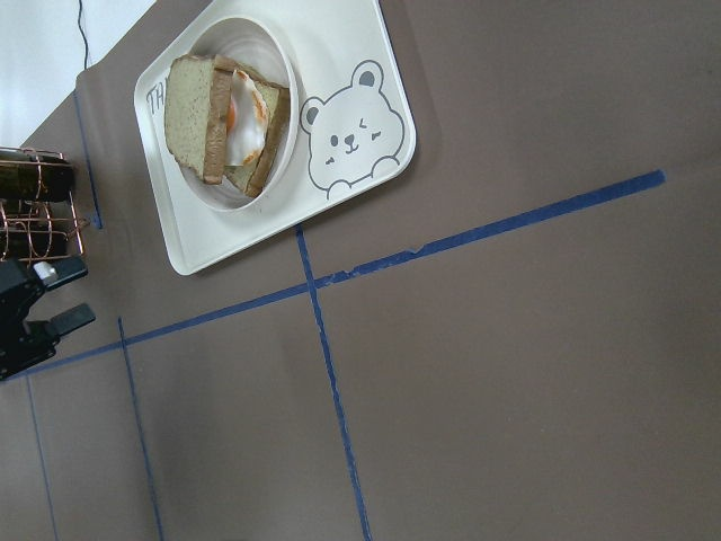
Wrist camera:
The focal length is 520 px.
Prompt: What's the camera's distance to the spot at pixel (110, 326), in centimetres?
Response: Roughly 79.0 cm

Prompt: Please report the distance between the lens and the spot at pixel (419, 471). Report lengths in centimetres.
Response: Roughly 46.2 cm

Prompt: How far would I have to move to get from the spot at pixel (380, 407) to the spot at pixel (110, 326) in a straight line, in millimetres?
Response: Roughly 503 mm

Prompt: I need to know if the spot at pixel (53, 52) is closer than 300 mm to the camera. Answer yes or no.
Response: No

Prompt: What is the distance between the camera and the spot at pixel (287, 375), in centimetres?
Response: Roughly 55.9 cm

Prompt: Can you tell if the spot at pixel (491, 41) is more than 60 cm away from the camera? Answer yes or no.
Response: No

